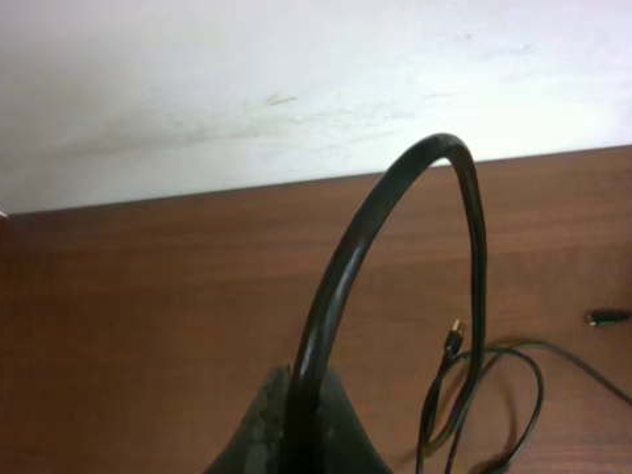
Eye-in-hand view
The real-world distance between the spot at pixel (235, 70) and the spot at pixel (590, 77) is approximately 0.412 m.
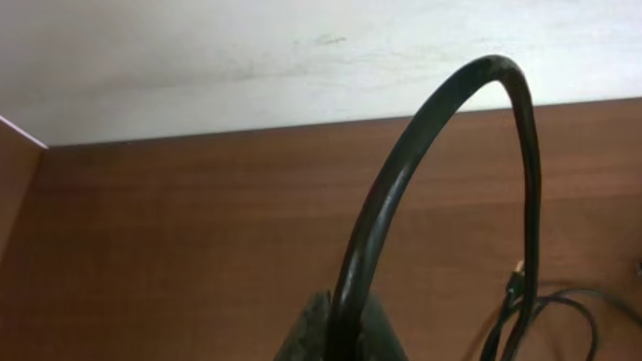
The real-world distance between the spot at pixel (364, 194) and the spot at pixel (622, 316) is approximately 0.343 m.
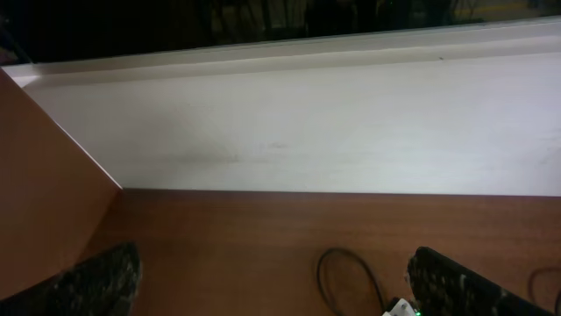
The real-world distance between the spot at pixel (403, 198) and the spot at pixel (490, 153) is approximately 0.208 m.
